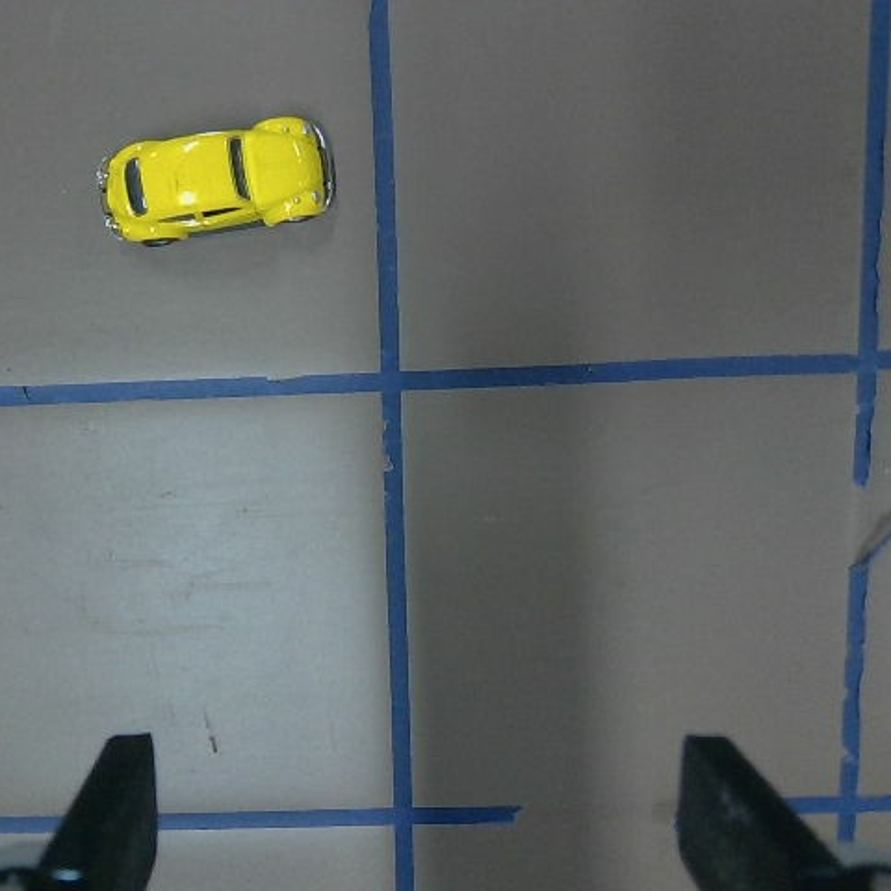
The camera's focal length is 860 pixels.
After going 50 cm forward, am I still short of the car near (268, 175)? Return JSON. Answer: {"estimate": false}
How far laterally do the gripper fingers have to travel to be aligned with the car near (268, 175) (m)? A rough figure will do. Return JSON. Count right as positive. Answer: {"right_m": -0.05}
